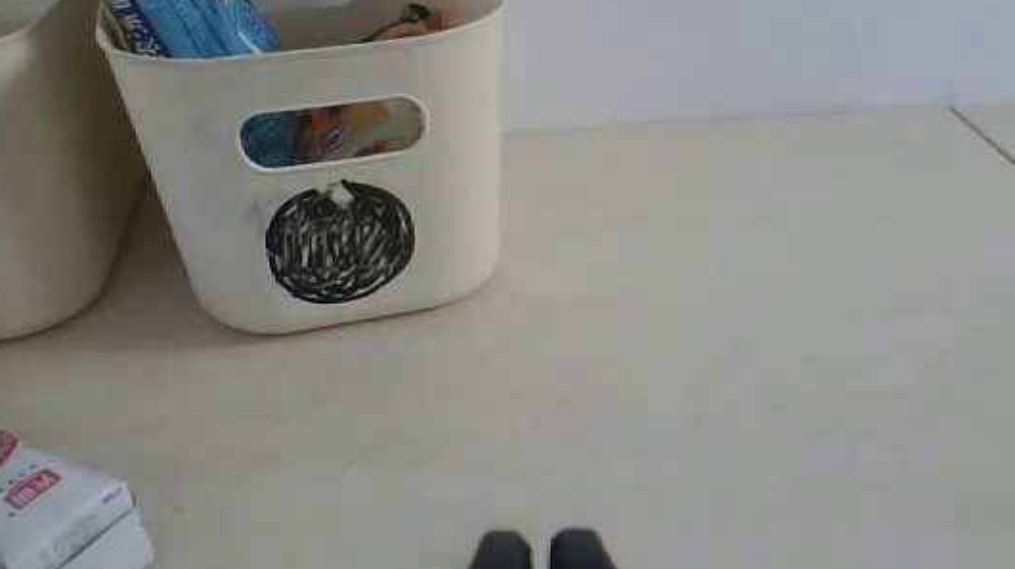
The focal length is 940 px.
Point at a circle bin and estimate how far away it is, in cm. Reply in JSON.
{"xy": [236, 212], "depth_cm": 41.6}
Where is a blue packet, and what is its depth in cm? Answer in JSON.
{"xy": [171, 2], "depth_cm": 41.7}
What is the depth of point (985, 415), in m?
0.41
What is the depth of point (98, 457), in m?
0.40
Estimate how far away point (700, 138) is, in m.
0.65
